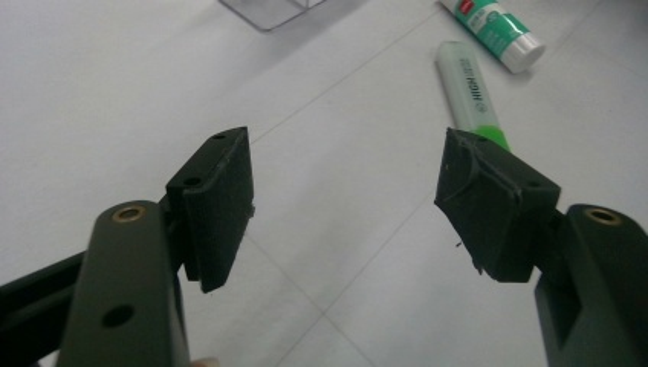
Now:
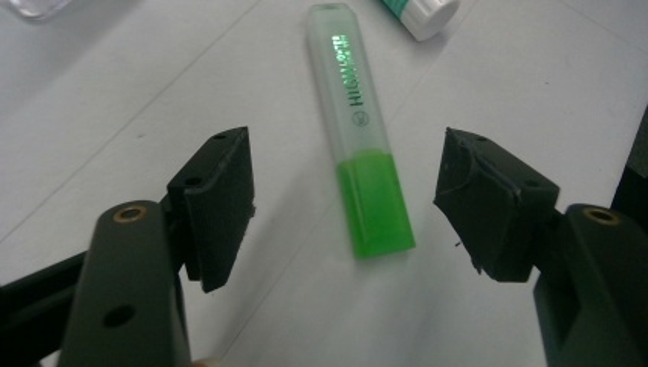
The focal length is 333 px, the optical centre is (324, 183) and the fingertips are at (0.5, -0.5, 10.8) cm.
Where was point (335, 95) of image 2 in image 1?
[462, 93]
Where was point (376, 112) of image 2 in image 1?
[490, 106]
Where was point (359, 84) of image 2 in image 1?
[479, 89]
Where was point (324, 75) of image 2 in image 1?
[454, 81]
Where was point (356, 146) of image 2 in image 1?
[477, 126]
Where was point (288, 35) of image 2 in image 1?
[422, 59]
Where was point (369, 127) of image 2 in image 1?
[486, 114]
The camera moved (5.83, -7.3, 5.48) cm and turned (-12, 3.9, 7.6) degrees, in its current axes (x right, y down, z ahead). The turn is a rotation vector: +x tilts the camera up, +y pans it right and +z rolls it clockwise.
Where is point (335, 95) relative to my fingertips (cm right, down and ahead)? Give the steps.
In image 1: (462, 93)
Lens distortion: small
Without the rotation = (462, 93) rotated by (12, -3.9, -7.6) degrees = (428, -2)
Parallax in y = -2 - 95 = -97 px
Pixels from centre = -2 - 183 = -185 px
Depth = (focal length × move down - pixels from centre × move ahead) / parallax = (333 × (-7.3) - (-185) × 5.48) / (-97) = (-2430.9 - (-1013.8)) / (-97) = -1417.1 / (-97) = 14.6 cm
Right of the camera = (x - centre x) × depth / focal length = (335 - 324) × 14.6 / 333 = 0.5 cm
Down from the camera = (y - centre y) × depth / focal length = (95 - 183) × 14.6 / 333 = -3.9 cm
Offset = (right, down, depth) - fingertips = (0.5, -3.9, 14.6) - (0.5, -0.5, 10.8) = (0.0, -3.4, 3.8) cm
Between the fingers? no
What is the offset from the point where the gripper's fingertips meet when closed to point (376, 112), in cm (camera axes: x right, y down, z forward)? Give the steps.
In image 1: (490, 106)
Lens distortion: small
Without the rotation = (490, 106) rotated by (12, -3.9, -7.6) degrees = (458, 10)
Parallax in y = 10 - 112 = -102 px
Pixels from centre = 10 - 183 = -173 px
Depth = (focal length × move down - pixels from centre × move ahead) / parallax = (333 × (-7.3) - (-173) × 5.48) / (-102) = (-2430.9 - (-948.04)) / (-102) = -1482.86 / (-102) = 14.5 cm
Right of the camera = (x - centre x) × depth / focal length = (376 - 324) × 14.5 / 333 = 2.3 cm
Down from the camera = (y - centre y) × depth / focal length = (112 - 183) × 14.5 / 333 = -3.1 cm
Offset = (right, down, depth) - fingertips = (2.3, -3.1, 14.5) - (0.5, -0.5, 10.8) = (1.8, -2.6, 3.7) cm
Between the fingers? no
